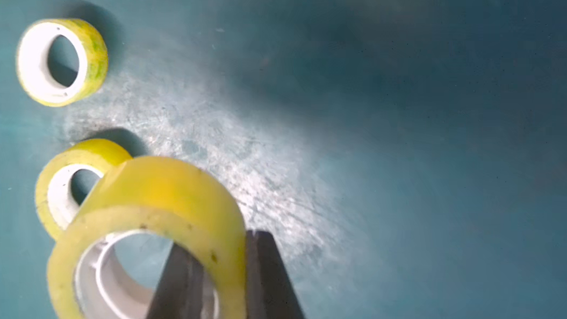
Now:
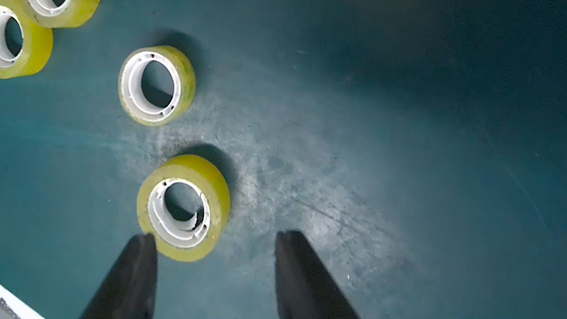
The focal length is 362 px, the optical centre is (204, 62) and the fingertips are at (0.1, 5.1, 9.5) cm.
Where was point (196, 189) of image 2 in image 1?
[101, 176]
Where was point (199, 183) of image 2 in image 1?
[104, 169]
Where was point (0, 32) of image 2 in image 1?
out of view
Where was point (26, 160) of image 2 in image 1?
out of view
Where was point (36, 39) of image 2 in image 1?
out of view
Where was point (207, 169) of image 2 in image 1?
[115, 154]
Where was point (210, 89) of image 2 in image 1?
[123, 68]
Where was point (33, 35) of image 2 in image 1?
out of view
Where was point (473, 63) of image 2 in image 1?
[388, 46]
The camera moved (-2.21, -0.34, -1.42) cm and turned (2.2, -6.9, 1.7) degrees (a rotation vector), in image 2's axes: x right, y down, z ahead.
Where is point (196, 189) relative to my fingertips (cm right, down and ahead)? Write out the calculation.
Match in image 1: (101, 176)
Lens distortion: small
Corrected for the turn = (101, 176) rotated by (-2.2, 6.9, -1.7) degrees = (149, 191)
Parallax in x = 149 - 196 = -47 px
Pixels from centre = 149 - 204 = -55 px
Depth = (focal length × move right - pixels from centre × move ahead) / parallax = (362 × (-2.21) - (-55) × (-1.42)) / (-47) = (-800.02 - 78.1) / (-47) = -878.12 / (-47) = 18.7 cm
Right of the camera ≈ -0.4 cm
Down from the camera ≈ 6.1 cm
From the fingertips = (right, down, depth) - fingertips = (-0.4, 6.1, 18.7) - (0.1, 5.1, 9.5) = (-0.5, 1.0, 9.2) cm
Between the fingers? no
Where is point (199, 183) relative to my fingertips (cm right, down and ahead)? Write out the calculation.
Match in image 1: (104, 169)
Lens distortion: small
Corrected for the turn = (104, 169) rotated by (-2.2, 6.9, -1.7) degrees = (152, 184)
Parallax in x = 152 - 199 = -47 px
Pixels from centre = 152 - 204 = -52 px
Depth = (focal length × move right - pixels from centre × move ahead) / parallax = (362 × (-2.21) - (-52) × (-1.42)) / (-47) = (-800.02 - 73.84) / (-47) = -873.86 / (-47) = 18.6 cm
Right of the camera ≈ -0.3 cm
Down from the camera ≈ 5.8 cm
From the fingertips = (right, down, depth) - fingertips = (-0.3, 5.8, 18.6) - (0.1, 5.1, 9.5) = (-0.4, 0.7, 9.1) cm
Between the fingers? no
